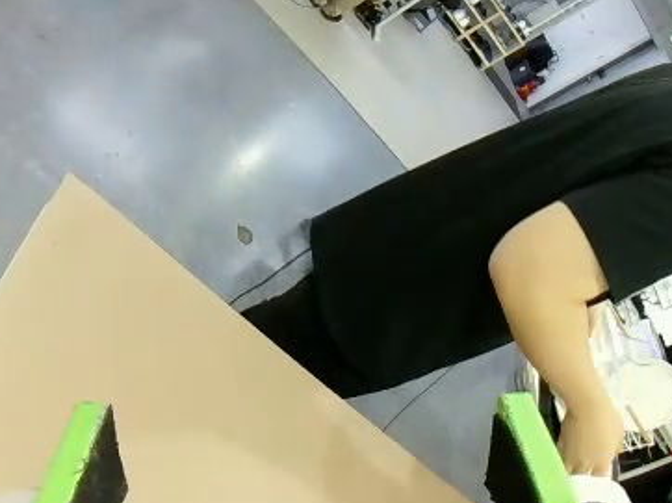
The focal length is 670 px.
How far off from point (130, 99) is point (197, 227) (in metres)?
0.474

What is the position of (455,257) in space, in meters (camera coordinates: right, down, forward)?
(0.147, 0.007, 0.815)

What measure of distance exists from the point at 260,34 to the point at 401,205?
238.9 cm

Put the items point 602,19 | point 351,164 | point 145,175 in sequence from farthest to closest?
point 602,19, point 351,164, point 145,175

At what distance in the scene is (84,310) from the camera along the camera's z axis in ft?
1.834

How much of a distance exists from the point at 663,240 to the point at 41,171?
1.506 meters

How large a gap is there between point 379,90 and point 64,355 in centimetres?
365.9

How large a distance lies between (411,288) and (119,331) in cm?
39.5

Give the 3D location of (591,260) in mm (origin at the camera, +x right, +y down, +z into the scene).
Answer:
(265, 11, 665)

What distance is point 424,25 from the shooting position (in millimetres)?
5645

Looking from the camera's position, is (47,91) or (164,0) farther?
(164,0)

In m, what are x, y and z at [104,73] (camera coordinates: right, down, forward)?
(-0.736, -0.569, 2.014)

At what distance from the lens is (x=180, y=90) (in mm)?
2328

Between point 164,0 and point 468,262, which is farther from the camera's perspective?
point 164,0

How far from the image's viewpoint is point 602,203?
2.204 ft

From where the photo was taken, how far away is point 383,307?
0.874m

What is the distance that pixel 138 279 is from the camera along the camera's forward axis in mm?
630

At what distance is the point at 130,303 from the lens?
0.609 m

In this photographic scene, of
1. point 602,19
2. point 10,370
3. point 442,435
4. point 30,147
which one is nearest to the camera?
point 10,370

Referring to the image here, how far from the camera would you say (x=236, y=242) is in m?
2.229

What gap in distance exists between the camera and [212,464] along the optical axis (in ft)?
1.982

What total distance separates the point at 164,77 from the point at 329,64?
57.65 inches
